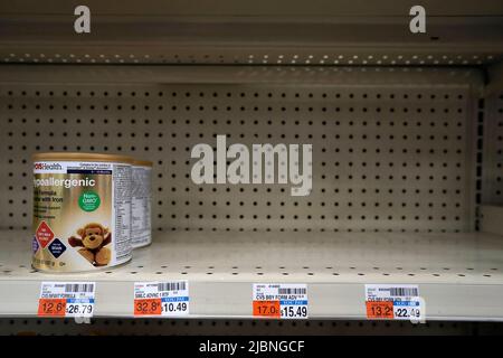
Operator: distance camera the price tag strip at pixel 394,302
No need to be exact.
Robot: 47 cm
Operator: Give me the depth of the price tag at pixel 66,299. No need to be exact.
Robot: 46 cm
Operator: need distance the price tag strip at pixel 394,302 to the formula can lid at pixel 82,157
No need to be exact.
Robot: 35 cm
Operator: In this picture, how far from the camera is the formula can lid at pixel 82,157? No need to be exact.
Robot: 48 cm
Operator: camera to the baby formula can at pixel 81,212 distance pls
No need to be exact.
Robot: 48 cm
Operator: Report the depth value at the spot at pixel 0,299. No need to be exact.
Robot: 47 cm
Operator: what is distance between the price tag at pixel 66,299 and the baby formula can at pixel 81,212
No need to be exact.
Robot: 9 cm
